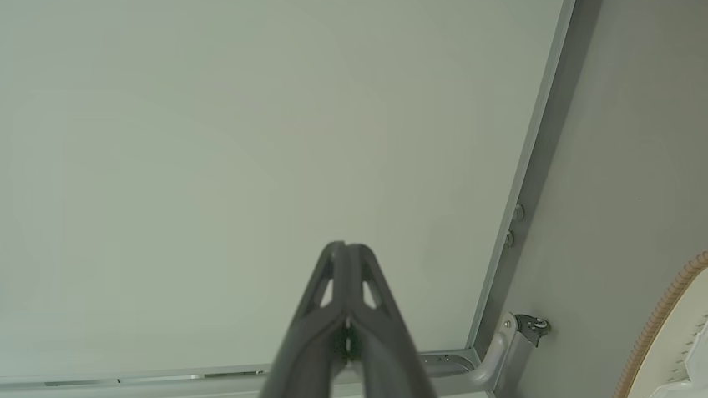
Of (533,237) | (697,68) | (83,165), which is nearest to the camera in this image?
(697,68)

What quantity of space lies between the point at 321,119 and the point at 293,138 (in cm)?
5.7

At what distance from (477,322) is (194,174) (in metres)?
0.708

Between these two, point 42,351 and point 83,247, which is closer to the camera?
point 83,247

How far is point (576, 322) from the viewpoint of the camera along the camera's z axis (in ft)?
2.414

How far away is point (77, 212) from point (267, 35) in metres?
0.455

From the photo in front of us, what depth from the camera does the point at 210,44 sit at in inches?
23.99

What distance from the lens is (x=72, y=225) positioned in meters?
0.706

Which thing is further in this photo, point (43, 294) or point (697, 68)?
point (43, 294)

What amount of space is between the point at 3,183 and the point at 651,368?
0.945m

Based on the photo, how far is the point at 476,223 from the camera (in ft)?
2.710

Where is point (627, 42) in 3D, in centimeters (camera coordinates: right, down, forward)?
(40.2, -23.1, 62.7)

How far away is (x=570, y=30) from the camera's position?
2.170 ft

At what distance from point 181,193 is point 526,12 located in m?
0.628

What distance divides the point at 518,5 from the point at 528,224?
1.462 feet

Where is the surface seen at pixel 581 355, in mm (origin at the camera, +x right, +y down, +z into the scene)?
(397, 273, 718)

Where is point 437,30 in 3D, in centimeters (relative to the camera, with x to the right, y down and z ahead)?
(12.4, -25.4, 63.8)

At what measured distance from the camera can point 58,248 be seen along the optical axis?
0.725m

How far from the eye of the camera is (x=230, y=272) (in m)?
0.804

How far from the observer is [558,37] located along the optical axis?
66.2 centimetres

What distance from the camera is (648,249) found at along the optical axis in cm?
58.8

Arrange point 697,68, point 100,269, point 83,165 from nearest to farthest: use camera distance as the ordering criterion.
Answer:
1. point 697,68
2. point 83,165
3. point 100,269

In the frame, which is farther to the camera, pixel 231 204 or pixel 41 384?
pixel 41 384
